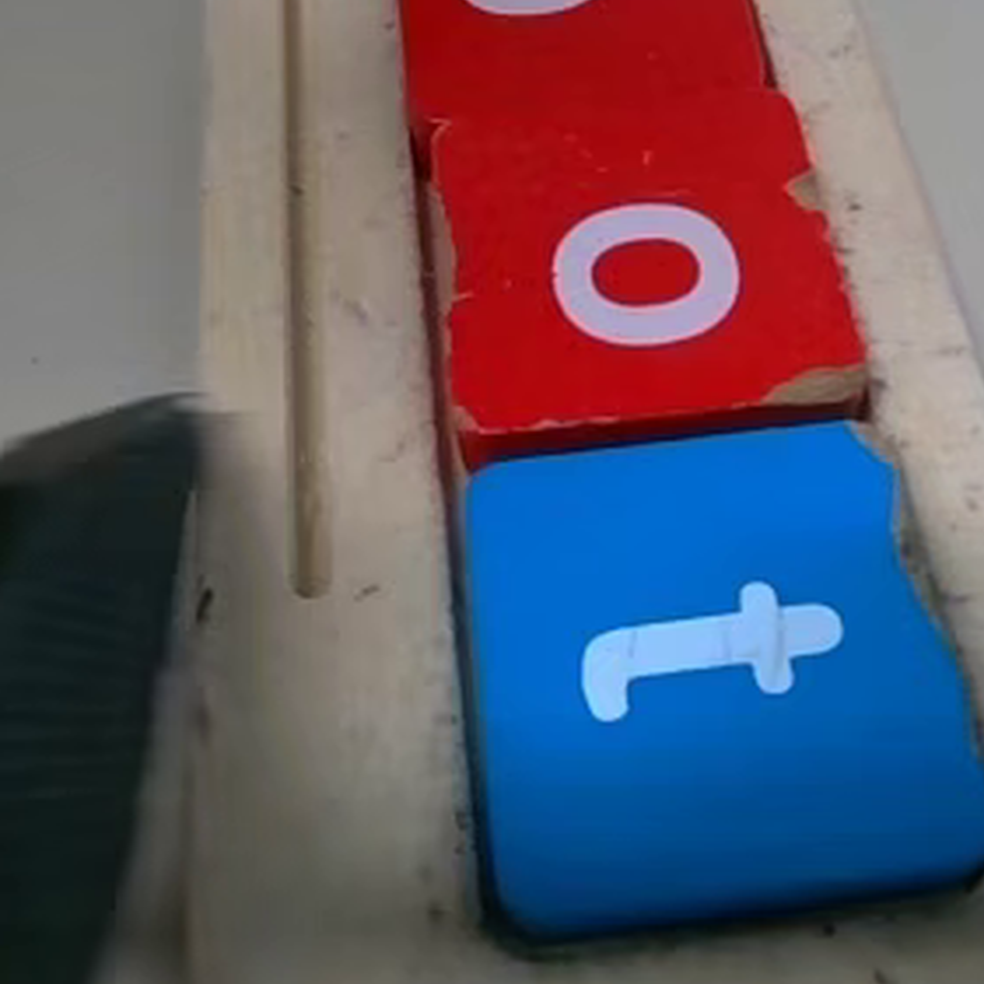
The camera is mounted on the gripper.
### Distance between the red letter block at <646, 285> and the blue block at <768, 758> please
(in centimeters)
~3.6 centimeters

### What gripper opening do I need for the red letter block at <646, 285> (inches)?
1.2 inches, roughly.

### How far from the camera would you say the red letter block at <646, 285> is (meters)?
About 0.104 meters.

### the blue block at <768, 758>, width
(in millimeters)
I'd estimate 30 millimeters.

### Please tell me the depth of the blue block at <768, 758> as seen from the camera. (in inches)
Roughly 3.3 inches.

